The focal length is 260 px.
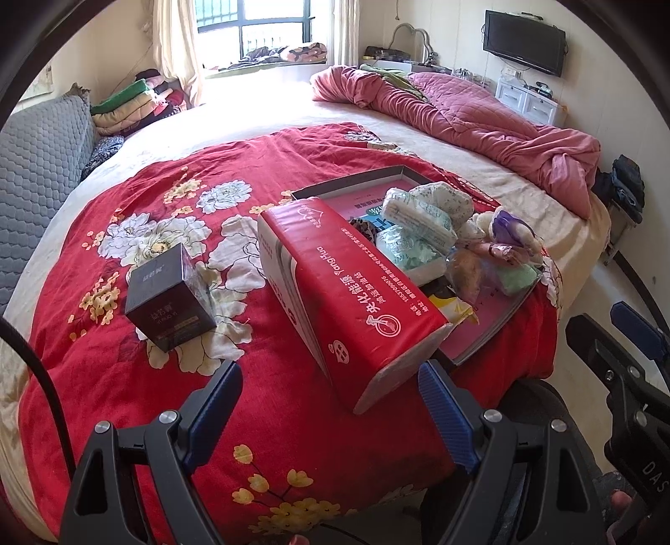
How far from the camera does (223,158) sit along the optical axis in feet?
1.674

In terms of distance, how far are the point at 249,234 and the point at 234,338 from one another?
151 mm

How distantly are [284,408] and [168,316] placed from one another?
0.140 m

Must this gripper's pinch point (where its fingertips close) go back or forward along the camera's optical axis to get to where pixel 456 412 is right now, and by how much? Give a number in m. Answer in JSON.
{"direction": "back", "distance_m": 0.057}

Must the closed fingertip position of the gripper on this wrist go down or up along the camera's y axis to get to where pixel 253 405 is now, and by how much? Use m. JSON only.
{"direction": "down", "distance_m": 0.060}

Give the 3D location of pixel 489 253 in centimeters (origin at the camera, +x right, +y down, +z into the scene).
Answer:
(16.0, -4.1, 22.6)

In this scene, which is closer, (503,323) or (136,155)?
(503,323)

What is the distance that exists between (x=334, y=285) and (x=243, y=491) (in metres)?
0.179

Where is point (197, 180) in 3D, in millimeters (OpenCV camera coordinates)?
(-287, -241, 456)

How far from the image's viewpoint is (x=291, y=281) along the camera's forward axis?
0.626 feet

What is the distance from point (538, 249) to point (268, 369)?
0.949 ft

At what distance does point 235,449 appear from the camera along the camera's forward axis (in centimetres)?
17.0

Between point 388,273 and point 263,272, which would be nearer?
point 388,273

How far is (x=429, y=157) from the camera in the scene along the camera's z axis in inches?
21.08

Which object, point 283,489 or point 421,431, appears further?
point 421,431

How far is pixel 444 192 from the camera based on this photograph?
230 mm

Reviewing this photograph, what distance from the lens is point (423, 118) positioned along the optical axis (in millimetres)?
665

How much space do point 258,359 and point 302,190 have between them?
24.1 cm

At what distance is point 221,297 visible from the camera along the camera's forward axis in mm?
270

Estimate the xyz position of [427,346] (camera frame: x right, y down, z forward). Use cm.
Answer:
(6.1, 3.4, 15.6)

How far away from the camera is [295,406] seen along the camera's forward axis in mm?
199

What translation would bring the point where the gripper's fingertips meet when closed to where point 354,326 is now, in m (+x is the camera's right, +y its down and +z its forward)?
(0.013, -0.015, 0.019)

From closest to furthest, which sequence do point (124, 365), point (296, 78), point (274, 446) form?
point (274, 446) < point (124, 365) < point (296, 78)

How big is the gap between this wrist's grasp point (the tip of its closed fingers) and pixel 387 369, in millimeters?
32

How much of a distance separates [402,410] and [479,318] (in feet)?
0.438

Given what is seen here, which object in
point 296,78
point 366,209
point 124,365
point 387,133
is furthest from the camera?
point 296,78

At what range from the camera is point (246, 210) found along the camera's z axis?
0.365 meters
